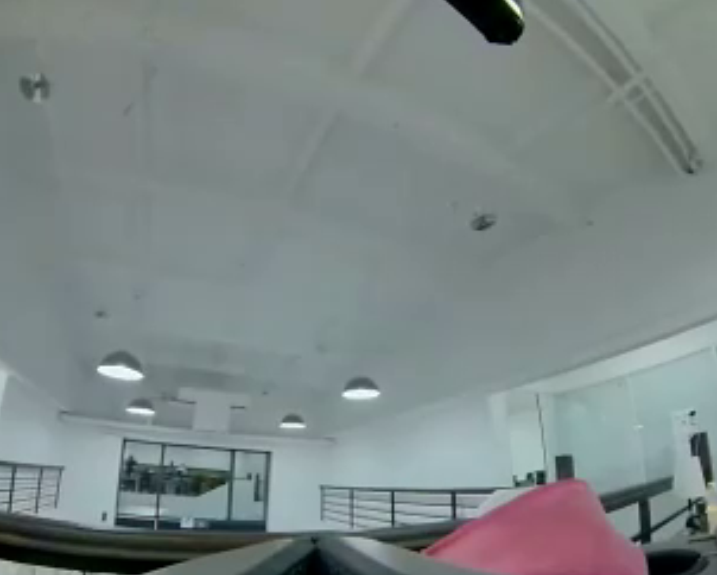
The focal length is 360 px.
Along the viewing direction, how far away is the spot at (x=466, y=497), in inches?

178.1 inches.

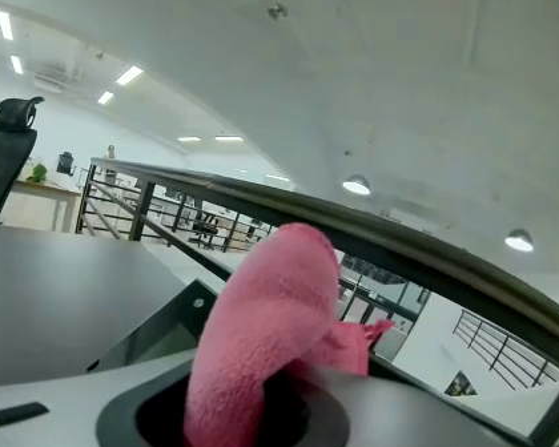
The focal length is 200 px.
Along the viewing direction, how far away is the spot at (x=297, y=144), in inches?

164.4 inches.

